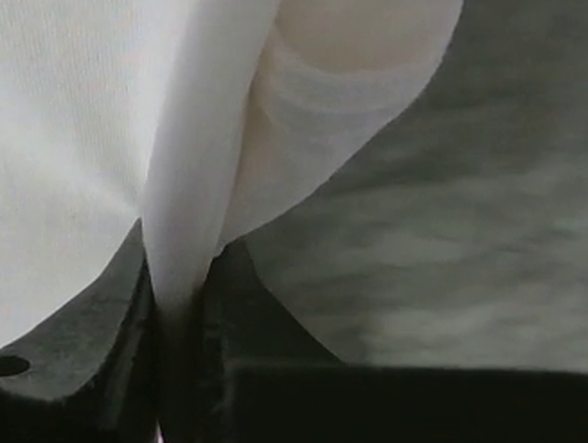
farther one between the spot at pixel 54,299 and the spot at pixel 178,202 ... spot at pixel 54,299
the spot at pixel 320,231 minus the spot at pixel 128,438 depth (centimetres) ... 9
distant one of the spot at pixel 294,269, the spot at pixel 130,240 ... spot at pixel 294,269
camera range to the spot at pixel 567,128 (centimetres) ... 14
